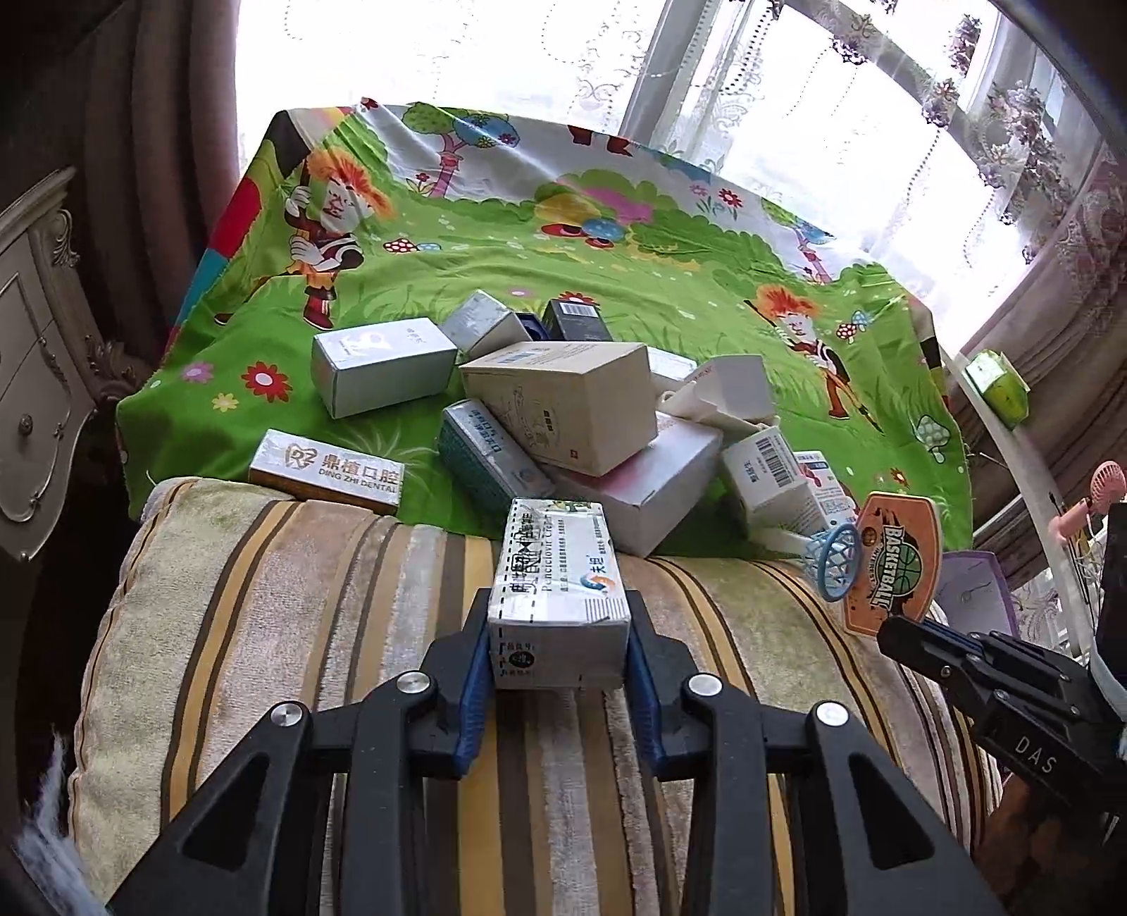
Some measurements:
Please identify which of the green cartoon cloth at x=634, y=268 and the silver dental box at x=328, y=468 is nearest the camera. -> The silver dental box, I think.
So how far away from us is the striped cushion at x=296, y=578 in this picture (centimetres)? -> Close to 12.6 centimetres.
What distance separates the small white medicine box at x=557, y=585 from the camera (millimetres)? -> I'd estimate 110 millimetres.
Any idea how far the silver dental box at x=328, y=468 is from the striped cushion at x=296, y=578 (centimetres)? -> About 8.3 centimetres.
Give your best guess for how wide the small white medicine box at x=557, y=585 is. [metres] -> Approximately 0.033 metres.
